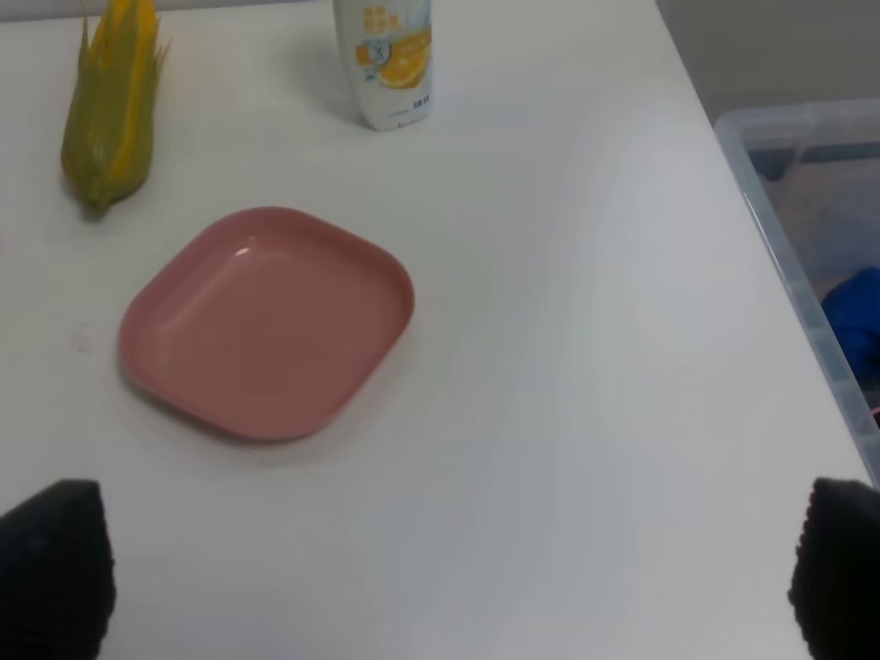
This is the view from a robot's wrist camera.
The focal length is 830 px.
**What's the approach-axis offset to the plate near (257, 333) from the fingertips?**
322 millimetres from the fingertips.

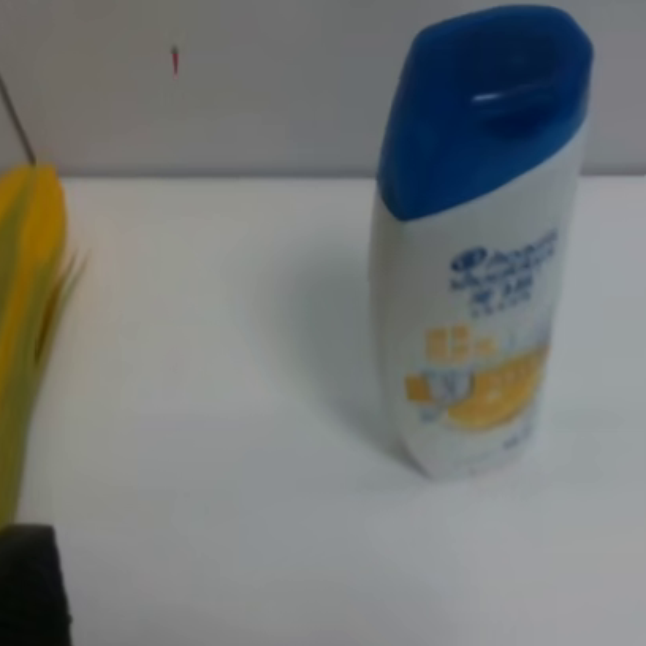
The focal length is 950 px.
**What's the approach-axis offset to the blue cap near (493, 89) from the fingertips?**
125 millimetres from the fingertips.

